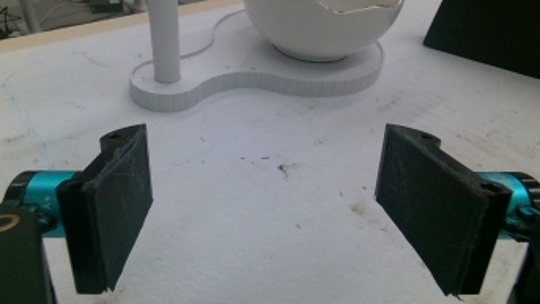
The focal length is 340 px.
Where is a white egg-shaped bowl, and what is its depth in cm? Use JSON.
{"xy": [299, 10], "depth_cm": 25.2}
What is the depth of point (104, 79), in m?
0.284
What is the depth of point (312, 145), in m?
0.240
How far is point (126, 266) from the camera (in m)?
0.163
